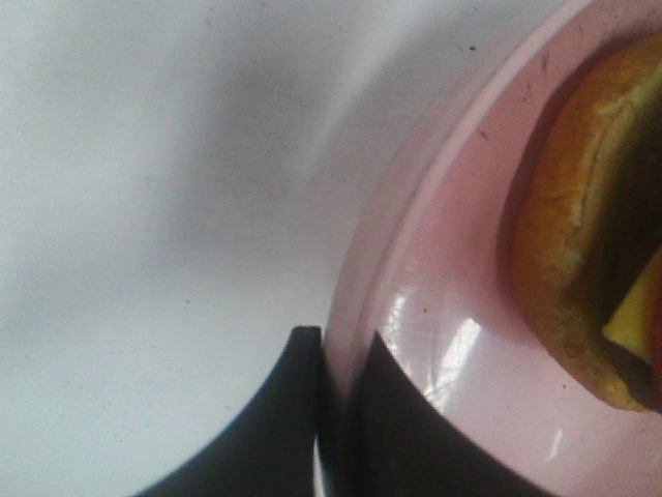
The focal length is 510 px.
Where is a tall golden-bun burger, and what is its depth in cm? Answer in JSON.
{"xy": [564, 238], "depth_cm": 11.5}
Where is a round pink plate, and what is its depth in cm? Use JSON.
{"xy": [455, 260], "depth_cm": 12.1}
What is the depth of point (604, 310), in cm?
11.7
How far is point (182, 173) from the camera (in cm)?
16.1
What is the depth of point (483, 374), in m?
0.134
